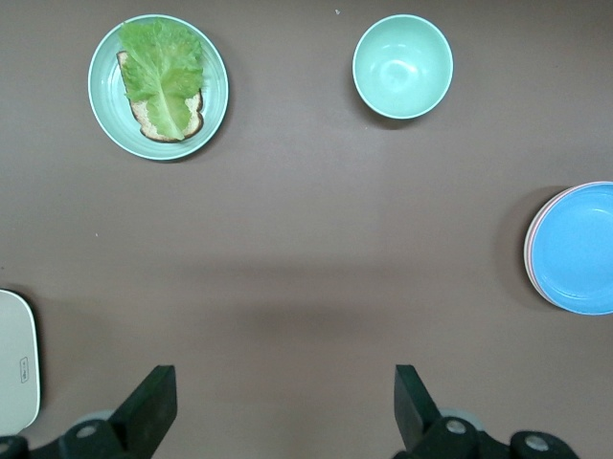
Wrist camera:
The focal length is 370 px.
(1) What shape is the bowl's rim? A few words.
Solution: Round, like a circle
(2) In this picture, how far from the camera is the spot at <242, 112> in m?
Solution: 0.551
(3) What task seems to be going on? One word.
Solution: Sandwich-making
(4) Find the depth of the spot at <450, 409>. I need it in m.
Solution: 0.601
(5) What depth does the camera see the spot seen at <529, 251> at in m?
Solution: 0.547
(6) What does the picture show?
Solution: A gripper's two dark fingers reach over a grey-brown surface with a lettuce-topped slice of bread on a mint plate, an empty mint bowl, a stack of plates topped by a blue one, and part of a white object at the left edge.
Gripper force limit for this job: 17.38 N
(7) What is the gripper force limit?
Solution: The gripper force limit is 17.38 N.
